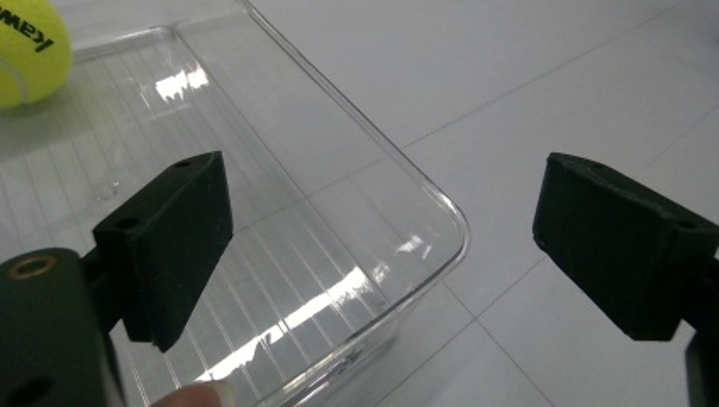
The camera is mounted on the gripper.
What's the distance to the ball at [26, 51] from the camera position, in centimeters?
about 16.7 centimeters
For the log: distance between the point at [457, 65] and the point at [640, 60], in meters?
about 0.164 meters
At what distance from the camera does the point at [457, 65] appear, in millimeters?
about 263 millimeters
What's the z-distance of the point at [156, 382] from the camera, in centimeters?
about 12.8 centimeters
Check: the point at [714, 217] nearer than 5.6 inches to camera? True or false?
false
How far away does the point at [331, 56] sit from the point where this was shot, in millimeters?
about 252 millimeters
